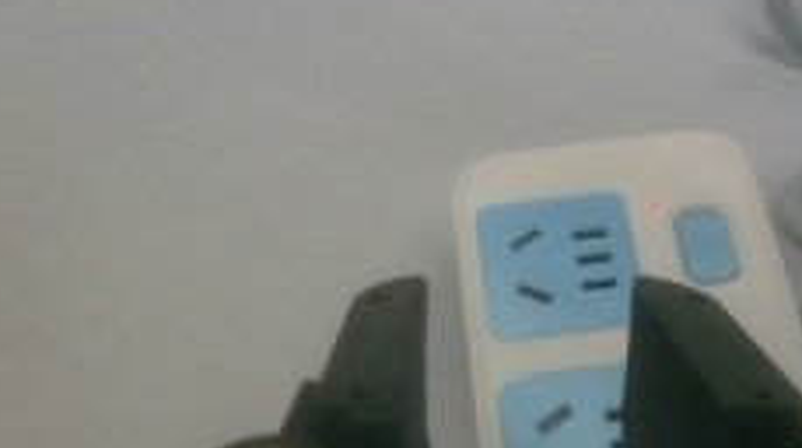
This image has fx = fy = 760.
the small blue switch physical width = 0.5 inches
